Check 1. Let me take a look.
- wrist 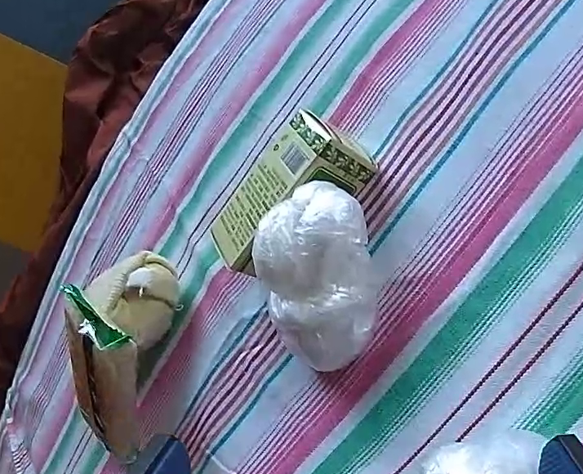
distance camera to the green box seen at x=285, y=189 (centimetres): 19.9
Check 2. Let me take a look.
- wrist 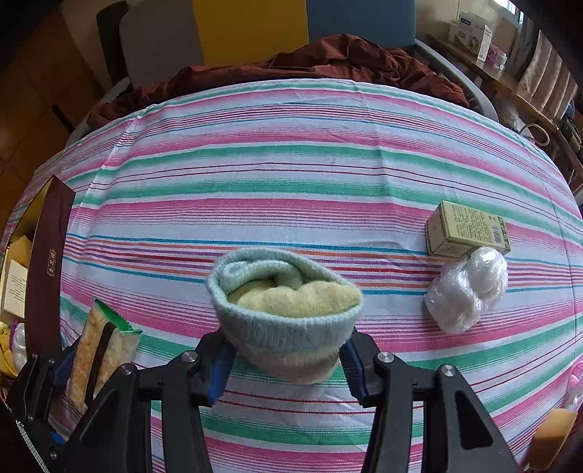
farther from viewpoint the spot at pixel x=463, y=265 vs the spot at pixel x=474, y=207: spot at pixel x=474, y=207
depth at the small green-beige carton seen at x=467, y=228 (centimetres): 11.5
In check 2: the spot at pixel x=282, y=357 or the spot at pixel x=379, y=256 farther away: spot at pixel x=379, y=256
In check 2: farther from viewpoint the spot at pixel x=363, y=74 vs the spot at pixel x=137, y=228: spot at pixel x=363, y=74
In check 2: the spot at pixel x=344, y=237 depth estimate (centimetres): 15.2
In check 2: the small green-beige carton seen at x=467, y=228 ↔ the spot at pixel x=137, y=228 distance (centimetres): 26.4
